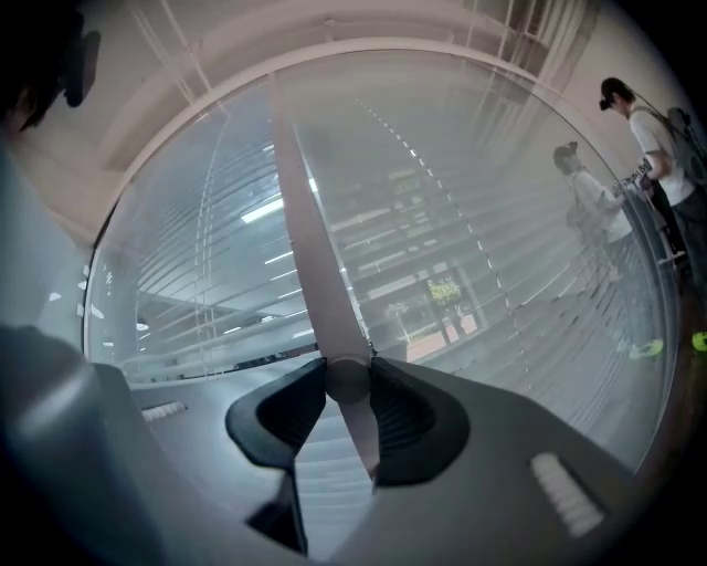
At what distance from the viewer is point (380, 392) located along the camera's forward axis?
0.09 metres

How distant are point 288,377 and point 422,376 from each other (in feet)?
0.21

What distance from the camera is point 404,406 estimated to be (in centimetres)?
6.3

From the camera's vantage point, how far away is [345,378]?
98mm

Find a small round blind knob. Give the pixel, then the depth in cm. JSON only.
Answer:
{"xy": [346, 379], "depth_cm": 9.8}

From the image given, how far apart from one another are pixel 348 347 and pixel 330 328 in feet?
0.06

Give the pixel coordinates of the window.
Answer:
[530,221]

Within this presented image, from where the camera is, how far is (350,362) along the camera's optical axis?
3.88 inches

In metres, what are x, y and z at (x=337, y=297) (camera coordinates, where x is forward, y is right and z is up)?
(0.113, -0.008, -0.014)

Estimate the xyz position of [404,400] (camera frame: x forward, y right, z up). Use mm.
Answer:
(63, 25, -55)

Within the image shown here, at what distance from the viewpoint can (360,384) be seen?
0.10m

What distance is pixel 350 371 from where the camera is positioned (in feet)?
0.32

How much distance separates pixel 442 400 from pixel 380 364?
0.05m

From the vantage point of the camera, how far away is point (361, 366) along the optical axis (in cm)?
9.8

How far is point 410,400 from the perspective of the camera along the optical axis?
0.06m
